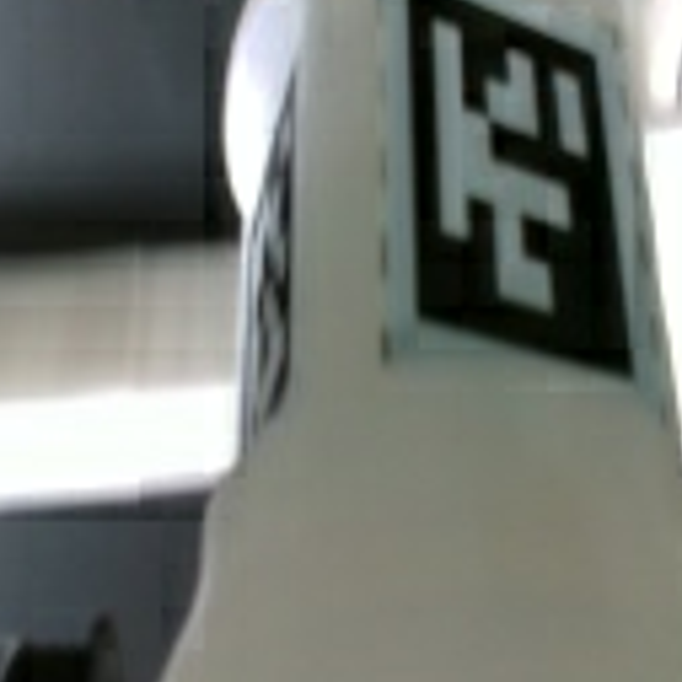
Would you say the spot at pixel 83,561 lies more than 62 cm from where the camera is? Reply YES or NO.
NO
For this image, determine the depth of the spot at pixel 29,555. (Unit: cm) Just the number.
29.0
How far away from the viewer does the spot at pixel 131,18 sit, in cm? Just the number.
20.4
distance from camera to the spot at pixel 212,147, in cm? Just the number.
22.1
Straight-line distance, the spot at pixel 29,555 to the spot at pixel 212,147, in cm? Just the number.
11.9
